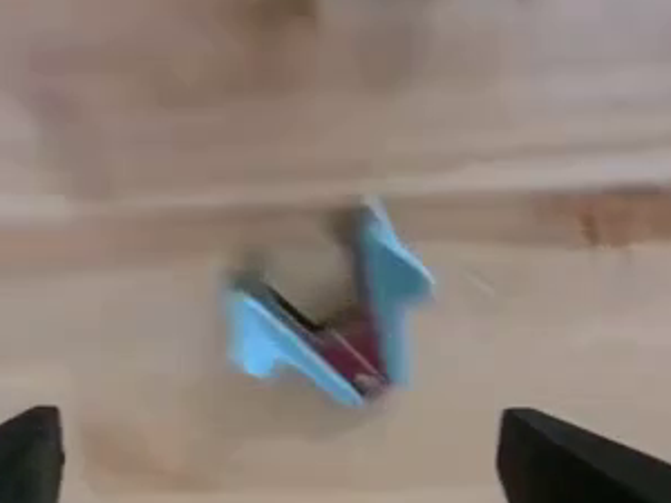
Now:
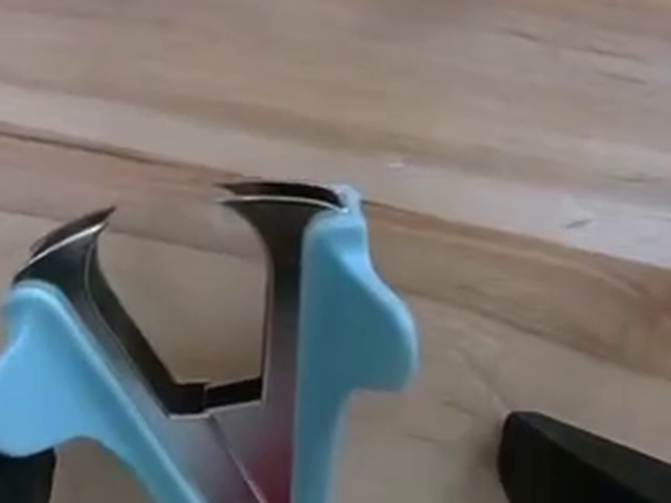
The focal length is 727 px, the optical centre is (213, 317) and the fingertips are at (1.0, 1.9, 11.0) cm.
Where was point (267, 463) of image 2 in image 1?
[369, 349]
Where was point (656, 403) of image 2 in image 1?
[562, 261]
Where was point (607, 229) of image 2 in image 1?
[509, 175]
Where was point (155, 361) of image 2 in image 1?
[301, 316]
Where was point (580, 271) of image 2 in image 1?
[501, 202]
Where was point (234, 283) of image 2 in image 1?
[322, 261]
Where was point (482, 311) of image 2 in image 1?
[457, 238]
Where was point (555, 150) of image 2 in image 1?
[474, 144]
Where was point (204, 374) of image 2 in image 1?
[323, 313]
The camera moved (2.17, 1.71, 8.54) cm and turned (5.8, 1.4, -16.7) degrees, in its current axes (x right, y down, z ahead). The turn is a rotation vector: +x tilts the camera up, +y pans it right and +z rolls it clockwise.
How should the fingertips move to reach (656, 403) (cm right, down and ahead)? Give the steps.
Match in image 1: (562, 261)
Lens distortion: small
Corrected for the turn = (562, 261) rotated by (-5.8, -1.4, 16.7) degrees = (533, 433)
Disparity in x = 533 - 656 = -123 px
Pixels from centre = 533 - 213 = 320 px
Depth = (focal length * move right - pixels from centre * move ahead) / disparity = (727 * 2.17 - 320 * 8.54) / (-123) = (1577.59 - 2732.8) / (-123) = -1155.21 / (-123) = 9.4 cm
Right of the camera = (x - centre x) * depth / focal length = (656 - 213) * 9.4 / 727 = 5.7 cm
Down from the camera = (y - centre y) * depth / focal length = (403 - 317) * 9.4 / 727 = 1.1 cm
Offset = (right, down, depth) - fingertips = (5.7, 1.1, 9.4) - (1.0, 1.9, 11.0) = (4.7, -0.8, -1.6) cm
Between the fingers? maybe
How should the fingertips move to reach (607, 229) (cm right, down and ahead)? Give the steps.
Match in image 1: (509, 175)
Lens distortion: small
Corrected for the turn = (509, 175) rotated by (-5.8, -1.4, 16.7) degrees = (503, 336)
Disparity in y = 336 - 229 = 107 px
Pixels from centre = 336 - 317 = 19 px
Depth = (focal length * move down - pixels from centre * move ahead) / disparity = (727 * 1.71 - 19 * 8.54) / 107 = (1243.17 - 162.26) / 107 = 1080.91 / 107 = 10.1 cm
Right of the camera = (x - centre x) * depth / focal length = (607 - 213) * 10.1 / 727 = 5.5 cm
Down from the camera = (y - centre y) * depth / focal length = (229 - 317) * 10.1 / 727 = -1.2 cm
Offset = (right, down, depth) - fingertips = (5.5, -1.2, 10.1) - (1.0, 1.9, 11.0) = (4.5, -3.1, -0.9) cm
Between the fingers? no
